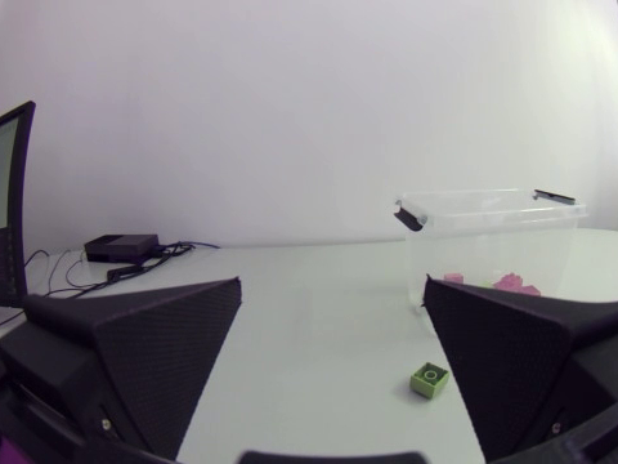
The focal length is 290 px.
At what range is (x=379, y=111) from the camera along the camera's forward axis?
0.70 m

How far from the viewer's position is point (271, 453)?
0.694ft

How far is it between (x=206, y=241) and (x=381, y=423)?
725 millimetres

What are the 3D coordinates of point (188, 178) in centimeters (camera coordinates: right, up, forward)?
(-35.1, 14.9, 78.7)

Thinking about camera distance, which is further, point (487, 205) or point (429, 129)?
point (429, 129)

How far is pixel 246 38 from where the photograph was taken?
2.183ft

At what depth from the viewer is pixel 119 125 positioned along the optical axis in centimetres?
75.1

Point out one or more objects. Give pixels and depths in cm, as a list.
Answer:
- container (497,239): 30.4 cm

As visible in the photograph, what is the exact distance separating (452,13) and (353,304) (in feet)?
2.74

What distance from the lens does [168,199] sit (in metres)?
0.81

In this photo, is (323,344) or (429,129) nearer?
(323,344)

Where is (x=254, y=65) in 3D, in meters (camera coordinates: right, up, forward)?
(-0.156, 0.446, 0.688)

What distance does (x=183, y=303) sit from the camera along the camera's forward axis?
71 millimetres

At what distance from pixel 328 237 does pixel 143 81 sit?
0.75 m

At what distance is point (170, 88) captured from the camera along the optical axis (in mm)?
714

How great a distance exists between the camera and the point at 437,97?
2.231 feet

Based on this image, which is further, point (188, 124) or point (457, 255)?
point (188, 124)

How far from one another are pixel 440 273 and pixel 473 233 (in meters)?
0.07
